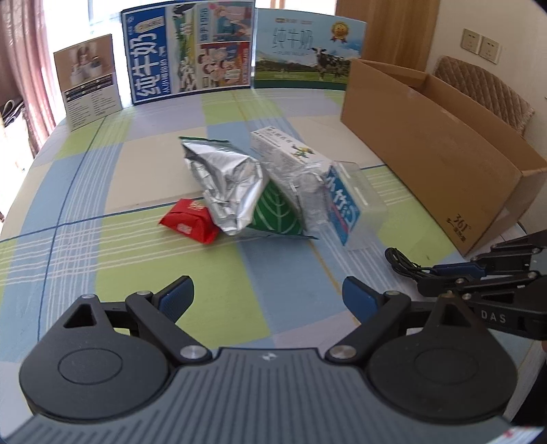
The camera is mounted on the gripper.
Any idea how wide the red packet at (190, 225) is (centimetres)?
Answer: ~3.7 centimetres
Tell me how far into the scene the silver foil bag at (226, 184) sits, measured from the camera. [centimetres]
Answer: ~26.1 centimetres
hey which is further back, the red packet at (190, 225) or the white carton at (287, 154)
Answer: The white carton
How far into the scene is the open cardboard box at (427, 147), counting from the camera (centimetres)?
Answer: ~26.7 centimetres
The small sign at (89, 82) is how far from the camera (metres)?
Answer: ~0.363 metres
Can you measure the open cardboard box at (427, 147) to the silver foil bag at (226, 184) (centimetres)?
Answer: ~25.0 centimetres
